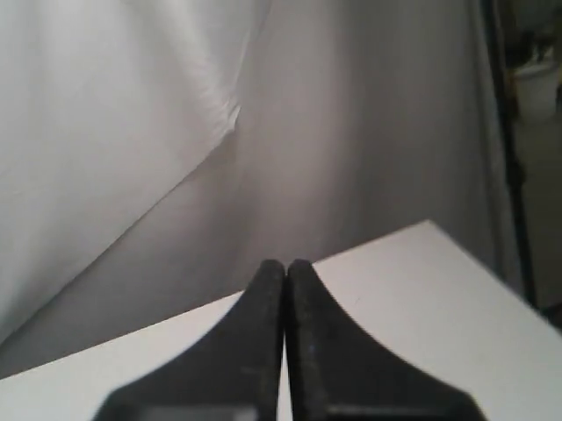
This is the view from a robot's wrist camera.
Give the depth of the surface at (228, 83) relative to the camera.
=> 79.3 centimeters
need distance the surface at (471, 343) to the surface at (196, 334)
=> 36.1 centimeters
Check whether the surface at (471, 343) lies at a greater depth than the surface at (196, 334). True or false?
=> false
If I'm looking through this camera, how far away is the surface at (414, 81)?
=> 85.4 centimeters
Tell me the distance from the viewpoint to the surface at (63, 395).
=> 58.3 centimeters
